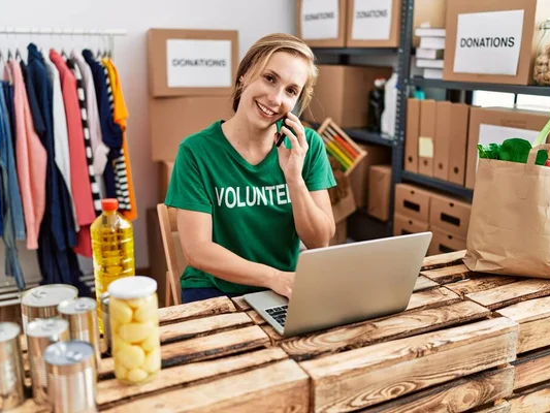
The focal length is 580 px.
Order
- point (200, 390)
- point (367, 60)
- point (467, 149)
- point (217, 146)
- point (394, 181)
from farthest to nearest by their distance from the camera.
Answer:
point (367, 60) > point (394, 181) > point (467, 149) > point (217, 146) > point (200, 390)

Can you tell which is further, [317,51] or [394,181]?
[317,51]

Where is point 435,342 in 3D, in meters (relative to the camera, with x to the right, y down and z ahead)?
(0.32, 0.27, 1.16)

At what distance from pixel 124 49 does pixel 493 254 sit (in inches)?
107

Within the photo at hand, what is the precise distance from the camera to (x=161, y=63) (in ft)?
10.8

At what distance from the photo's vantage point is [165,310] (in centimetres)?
128

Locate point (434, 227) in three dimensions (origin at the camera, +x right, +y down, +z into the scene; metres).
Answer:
(0.80, 0.11, 2.88)

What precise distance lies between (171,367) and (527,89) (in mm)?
1897

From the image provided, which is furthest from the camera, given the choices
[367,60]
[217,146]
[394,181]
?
[367,60]

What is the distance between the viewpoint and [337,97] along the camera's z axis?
3.49 meters

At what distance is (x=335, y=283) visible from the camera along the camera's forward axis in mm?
1124

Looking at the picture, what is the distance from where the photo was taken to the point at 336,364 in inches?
41.7

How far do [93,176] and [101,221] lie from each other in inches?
70.3

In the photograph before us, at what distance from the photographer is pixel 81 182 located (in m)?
2.98

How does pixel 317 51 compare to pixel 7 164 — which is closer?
pixel 7 164

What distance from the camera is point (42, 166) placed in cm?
289

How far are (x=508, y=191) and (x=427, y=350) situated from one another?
570mm

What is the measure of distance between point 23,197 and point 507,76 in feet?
7.63

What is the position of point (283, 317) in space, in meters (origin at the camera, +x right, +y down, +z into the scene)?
(0.02, 0.24, 1.24)

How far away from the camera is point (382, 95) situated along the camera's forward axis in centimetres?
344

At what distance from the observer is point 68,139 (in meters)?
2.93

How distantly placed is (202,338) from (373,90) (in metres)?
2.66

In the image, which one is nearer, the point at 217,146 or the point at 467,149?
the point at 217,146
